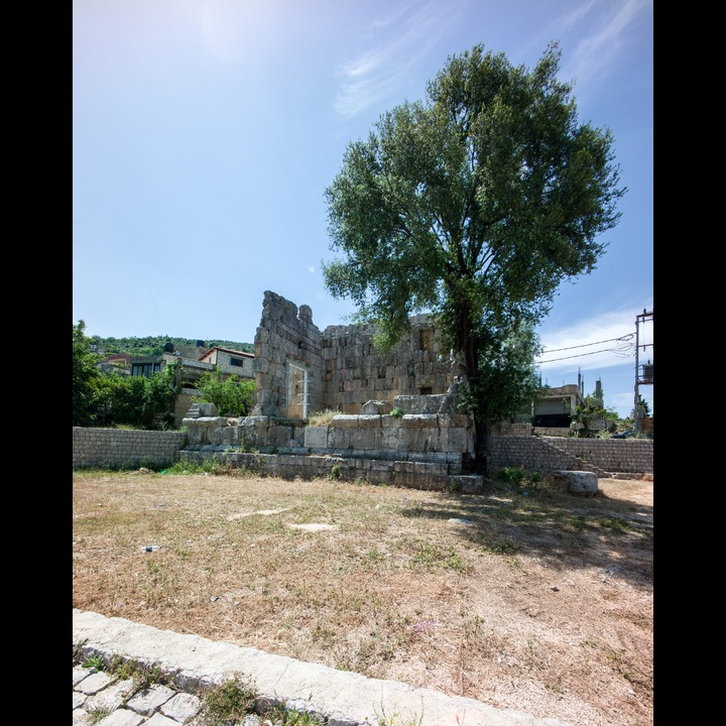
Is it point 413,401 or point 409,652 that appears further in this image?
point 413,401

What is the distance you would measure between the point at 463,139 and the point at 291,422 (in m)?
9.15

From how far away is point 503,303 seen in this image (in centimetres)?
1063

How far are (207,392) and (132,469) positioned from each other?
15.0 ft

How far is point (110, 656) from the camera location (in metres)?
2.82

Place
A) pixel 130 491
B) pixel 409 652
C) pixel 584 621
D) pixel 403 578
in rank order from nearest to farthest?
pixel 409 652 → pixel 584 621 → pixel 403 578 → pixel 130 491

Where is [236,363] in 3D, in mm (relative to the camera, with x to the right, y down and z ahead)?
(-11221, 45, 37406)

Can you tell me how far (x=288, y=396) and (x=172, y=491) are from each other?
19.1 ft

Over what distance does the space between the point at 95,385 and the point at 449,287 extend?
16581 millimetres

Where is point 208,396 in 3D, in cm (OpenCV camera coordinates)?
(-637, 139, 1736)

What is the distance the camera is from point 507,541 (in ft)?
18.4

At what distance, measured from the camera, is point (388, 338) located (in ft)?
42.4

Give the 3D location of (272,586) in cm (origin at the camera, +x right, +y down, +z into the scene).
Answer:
(-85, 209, 395)

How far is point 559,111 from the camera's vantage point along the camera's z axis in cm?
1012

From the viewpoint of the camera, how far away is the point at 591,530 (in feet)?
21.8

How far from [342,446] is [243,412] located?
22.8ft

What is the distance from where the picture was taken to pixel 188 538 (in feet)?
18.1

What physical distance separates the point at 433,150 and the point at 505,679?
33.9ft

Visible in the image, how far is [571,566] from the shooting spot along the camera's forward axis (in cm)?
482

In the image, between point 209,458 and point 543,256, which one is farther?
point 209,458

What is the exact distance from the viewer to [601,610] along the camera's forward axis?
12.1 feet

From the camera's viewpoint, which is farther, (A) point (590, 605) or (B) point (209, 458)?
(B) point (209, 458)

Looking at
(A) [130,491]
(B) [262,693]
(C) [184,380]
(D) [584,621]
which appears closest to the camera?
(B) [262,693]
